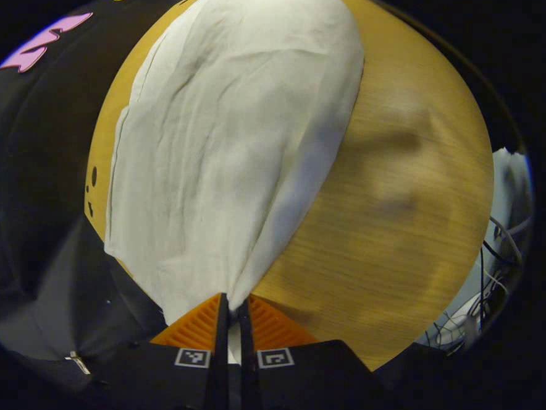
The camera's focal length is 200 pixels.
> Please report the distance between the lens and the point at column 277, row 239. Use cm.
11.6 cm
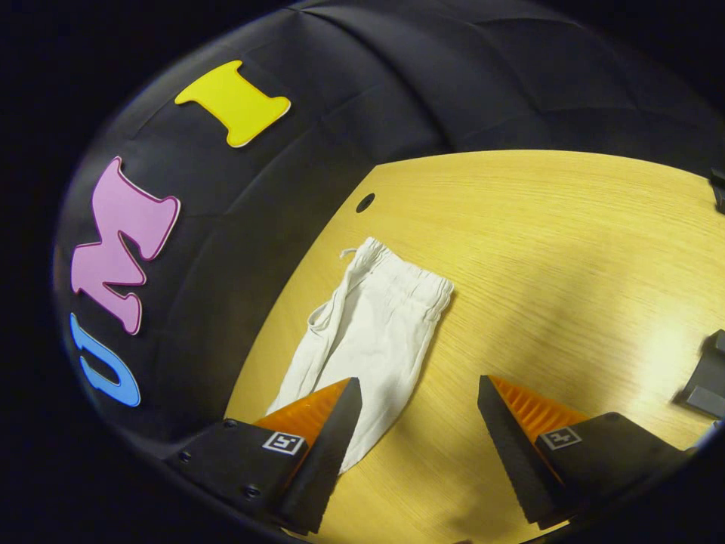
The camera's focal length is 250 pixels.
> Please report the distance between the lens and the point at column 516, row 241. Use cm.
18.1 cm
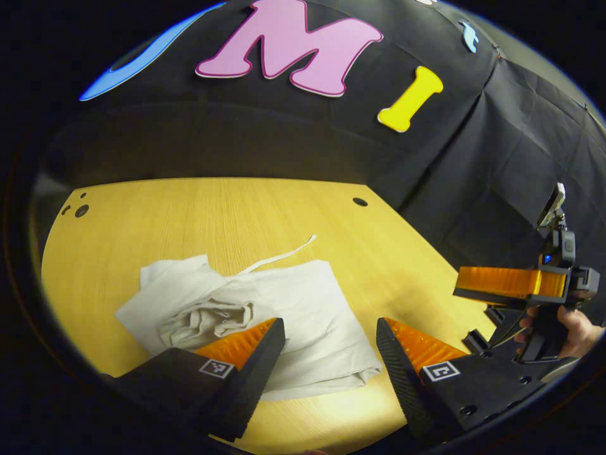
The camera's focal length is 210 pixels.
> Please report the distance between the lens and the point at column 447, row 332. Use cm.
27.8 cm
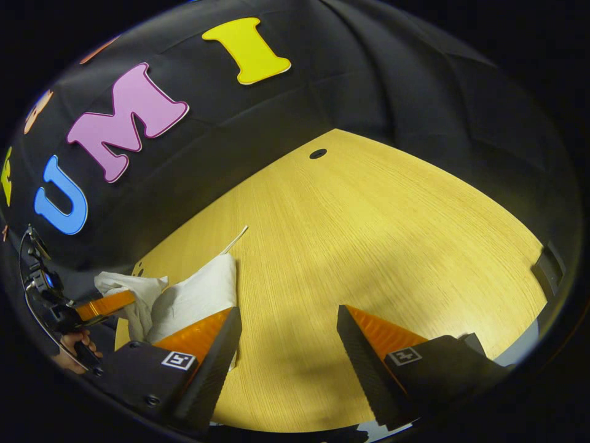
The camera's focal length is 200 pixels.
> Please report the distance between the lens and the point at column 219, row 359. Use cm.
7.6 cm
